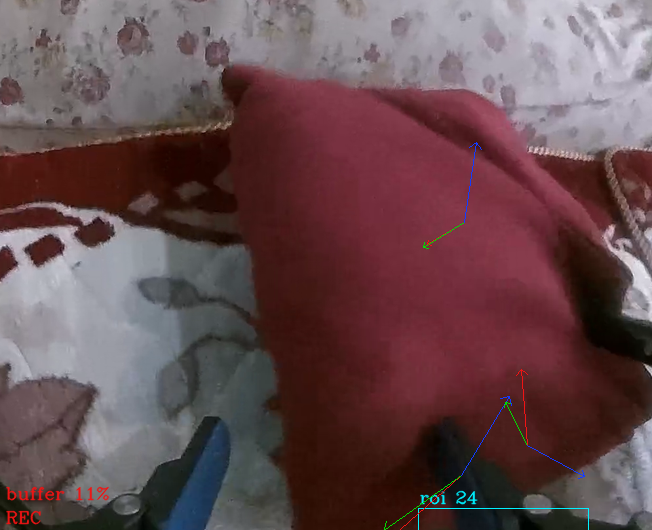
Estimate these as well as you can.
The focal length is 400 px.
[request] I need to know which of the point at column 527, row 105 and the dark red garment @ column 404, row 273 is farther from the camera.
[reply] Measured from the camera, the farther of the point at column 527, row 105 and the dark red garment @ column 404, row 273 is the point at column 527, row 105.
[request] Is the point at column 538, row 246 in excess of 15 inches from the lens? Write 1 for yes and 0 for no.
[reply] 0
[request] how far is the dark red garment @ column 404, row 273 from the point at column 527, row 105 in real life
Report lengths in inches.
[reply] The real-world distance between the point at column 527, row 105 and the dark red garment @ column 404, row 273 is approximately 12.7 inches.
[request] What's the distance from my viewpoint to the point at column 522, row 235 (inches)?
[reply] The point at column 522, row 235 has a depth from the camera of 6.5 inches.
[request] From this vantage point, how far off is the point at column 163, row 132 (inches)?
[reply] The point at column 163, row 132 lies at roughly 11.2 inches from the camera.
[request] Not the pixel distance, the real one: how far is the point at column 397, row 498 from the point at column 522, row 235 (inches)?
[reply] The direct distance between the point at column 397, row 498 and the point at column 522, row 235 works out to 4.8 inches.
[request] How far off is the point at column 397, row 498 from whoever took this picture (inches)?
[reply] From where the picture was taken, the point at column 397, row 498 is about 4.1 inches away.
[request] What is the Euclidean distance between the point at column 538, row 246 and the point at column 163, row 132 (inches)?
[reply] The point at column 538, row 246 and the point at column 163, row 132 are 10.5 inches apart.
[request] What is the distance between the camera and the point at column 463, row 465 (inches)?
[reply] The distance from the camera to the point at column 463, row 465 is 3.3 inches.
